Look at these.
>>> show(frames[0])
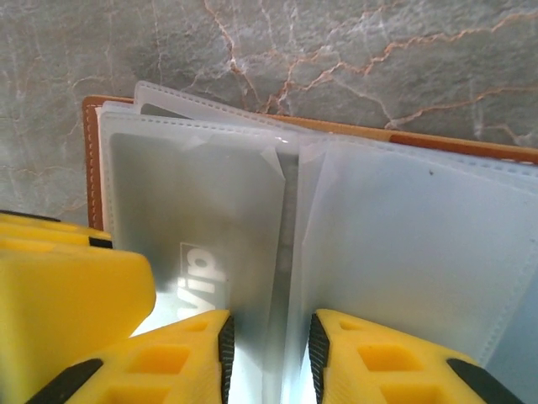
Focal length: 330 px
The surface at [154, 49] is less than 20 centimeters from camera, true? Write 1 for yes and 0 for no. 1
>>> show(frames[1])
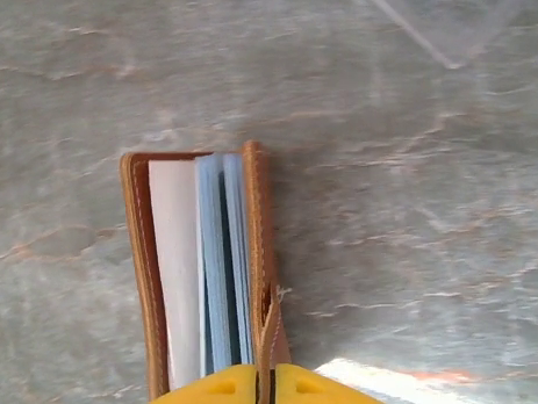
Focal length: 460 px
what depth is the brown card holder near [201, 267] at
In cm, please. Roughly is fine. 13
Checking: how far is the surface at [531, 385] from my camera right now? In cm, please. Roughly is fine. 16
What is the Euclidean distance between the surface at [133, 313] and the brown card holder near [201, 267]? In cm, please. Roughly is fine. 12
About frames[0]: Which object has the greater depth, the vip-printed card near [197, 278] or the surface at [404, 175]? vip-printed card near [197, 278]
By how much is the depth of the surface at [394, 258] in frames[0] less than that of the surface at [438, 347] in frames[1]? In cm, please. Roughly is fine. 10
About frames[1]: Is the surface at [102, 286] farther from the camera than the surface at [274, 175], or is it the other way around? surface at [102, 286]
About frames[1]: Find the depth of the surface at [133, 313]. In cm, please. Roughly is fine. 23
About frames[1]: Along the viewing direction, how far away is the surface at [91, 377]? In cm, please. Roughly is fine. 24
